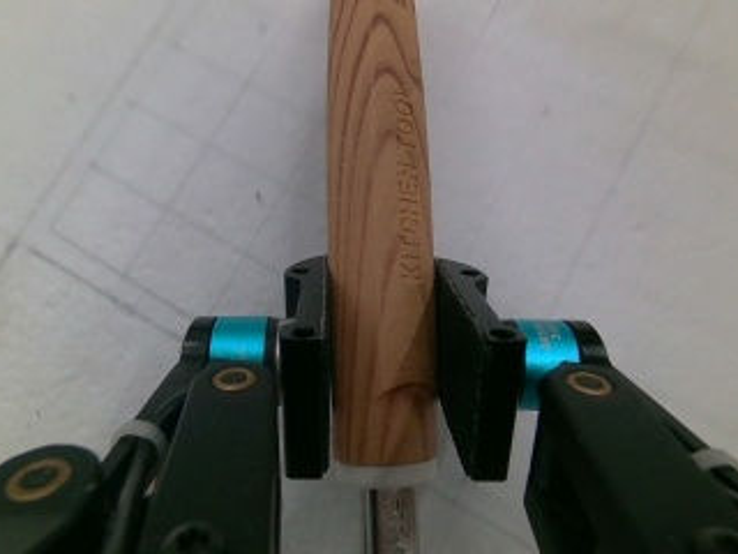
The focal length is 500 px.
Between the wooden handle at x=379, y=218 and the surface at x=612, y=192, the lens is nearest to the wooden handle at x=379, y=218.
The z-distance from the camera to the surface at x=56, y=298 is 117 millimetres.
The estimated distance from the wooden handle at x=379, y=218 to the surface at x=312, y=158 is 49 millimetres.
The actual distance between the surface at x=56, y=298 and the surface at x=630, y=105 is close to 151 millimetres.
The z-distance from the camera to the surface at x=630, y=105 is 131 millimetres.
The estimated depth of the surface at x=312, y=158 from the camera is 126 millimetres.
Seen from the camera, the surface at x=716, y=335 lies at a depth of 121 millimetres.
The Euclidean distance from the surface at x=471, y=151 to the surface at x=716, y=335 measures 71 millimetres.
